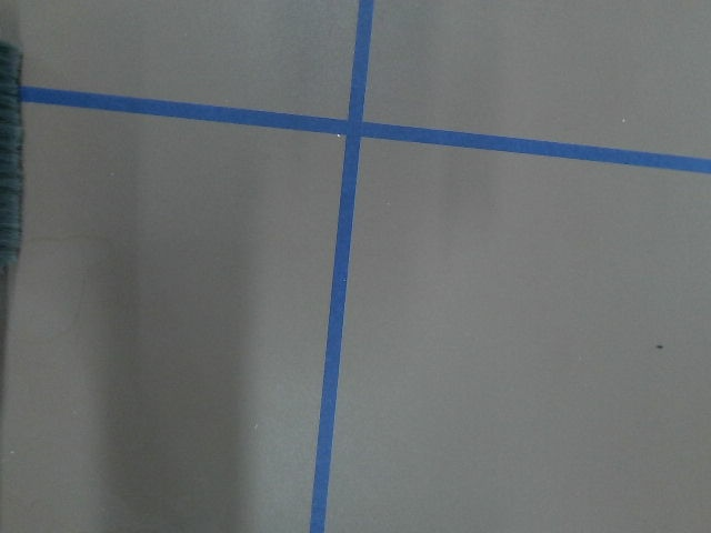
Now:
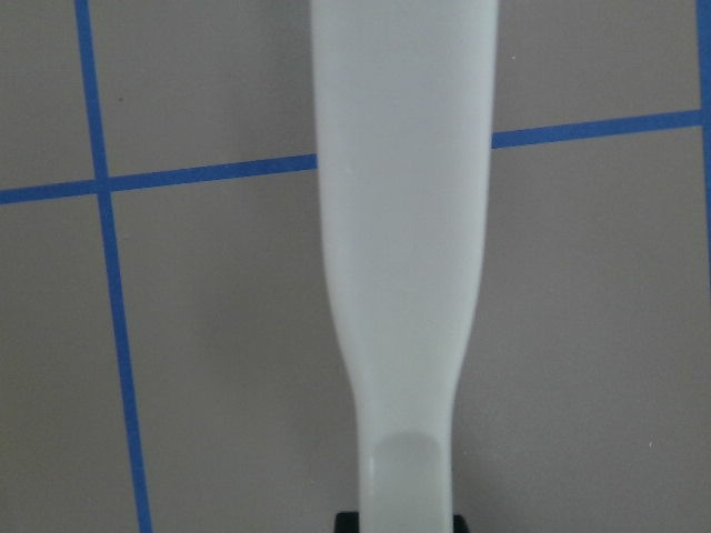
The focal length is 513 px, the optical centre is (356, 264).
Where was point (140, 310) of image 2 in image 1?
out of view
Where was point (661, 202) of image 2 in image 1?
[297, 197]
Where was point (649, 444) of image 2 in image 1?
[254, 428]
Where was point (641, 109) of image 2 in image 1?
[292, 107]
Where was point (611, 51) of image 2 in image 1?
[273, 47]
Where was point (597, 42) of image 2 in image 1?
[261, 36]
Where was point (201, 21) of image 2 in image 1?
out of view
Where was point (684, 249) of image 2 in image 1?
[312, 244]
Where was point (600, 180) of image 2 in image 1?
[245, 165]
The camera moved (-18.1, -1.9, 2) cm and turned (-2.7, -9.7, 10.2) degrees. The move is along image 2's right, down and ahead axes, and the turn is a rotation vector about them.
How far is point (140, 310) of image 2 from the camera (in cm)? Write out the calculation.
In image 1: out of view, so can't triangulate
Estimated depth ≈ 36.4 cm
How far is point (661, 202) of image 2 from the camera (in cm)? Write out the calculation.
In image 1: (297, 197)
Lens distortion: small
Corrected for the turn = (297, 197) rotated by (2.7, 9.7, -10.2) degrees = (371, 177)
Disparity in x = 371 - 661 = -290 px
Pixels from centre = 371 - 356 = 15 px
Depth = (focal length × move right - pixels from centre × move ahead) / disparity = (513 × (-18.1) - 15 × 2) / (-290) = (-9285.3 - 30) / (-290) = -9315.3 / (-290) = 32.1 cm
